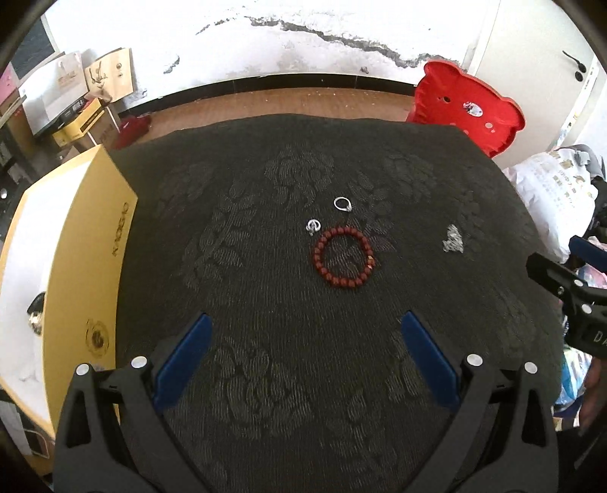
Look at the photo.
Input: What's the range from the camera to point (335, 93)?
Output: 1254 mm
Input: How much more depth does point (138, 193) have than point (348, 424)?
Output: 112 mm
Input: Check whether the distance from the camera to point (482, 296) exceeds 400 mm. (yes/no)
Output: no
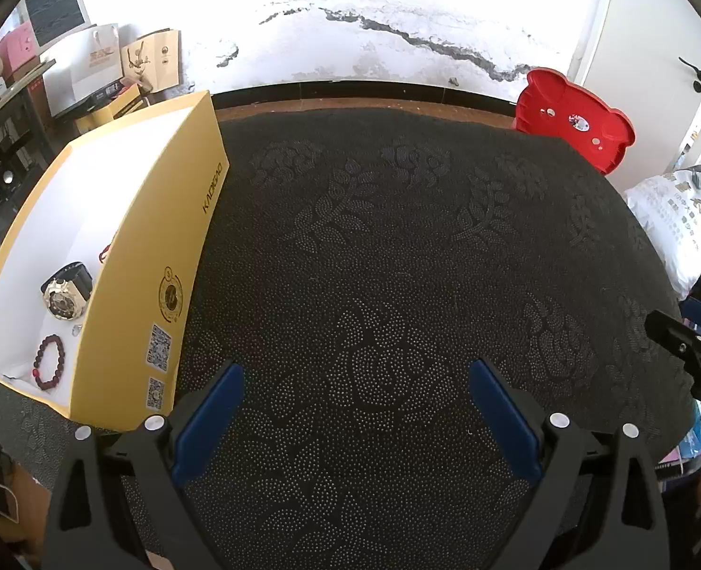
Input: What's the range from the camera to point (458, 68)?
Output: 1183 mm
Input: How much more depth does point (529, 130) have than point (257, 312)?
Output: 398 mm
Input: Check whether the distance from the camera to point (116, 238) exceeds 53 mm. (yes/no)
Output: yes
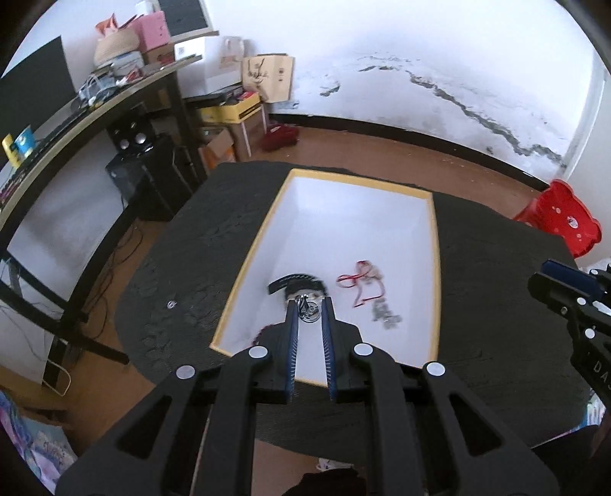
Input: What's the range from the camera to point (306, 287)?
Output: 362 mm
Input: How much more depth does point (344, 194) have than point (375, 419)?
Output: 356 mm
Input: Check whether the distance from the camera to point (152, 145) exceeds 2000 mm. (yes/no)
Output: no
